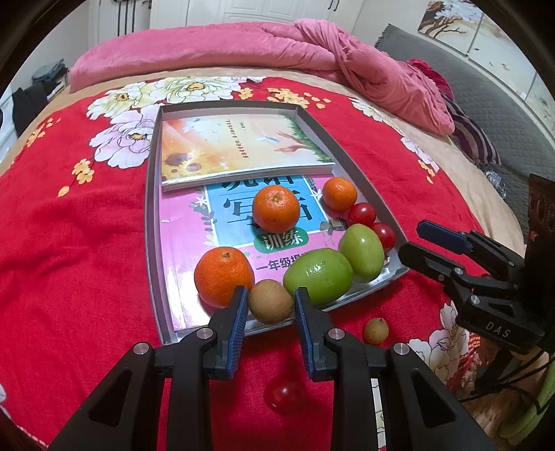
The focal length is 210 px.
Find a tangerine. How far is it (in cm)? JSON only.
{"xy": [224, 276], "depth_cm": 12.3}
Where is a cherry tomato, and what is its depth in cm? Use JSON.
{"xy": [284, 396], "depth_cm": 11.5}
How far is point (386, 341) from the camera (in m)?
0.162
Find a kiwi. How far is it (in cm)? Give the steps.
Position in the image: (271, 301)
Endpoints: (254, 284), (284, 320)
Size in the image = sqrt((284 - 254)^2 + (320 - 284)^2) = 47 px
Actual size ≈ 2.7 cm
Depth = focal length * actual size / size in the image = 210 * 2.7 / 47 = 12.1 cm
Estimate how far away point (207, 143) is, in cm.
23.1
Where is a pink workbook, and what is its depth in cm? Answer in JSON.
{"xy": [184, 250], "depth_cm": 16.4}
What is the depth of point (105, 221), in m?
0.156
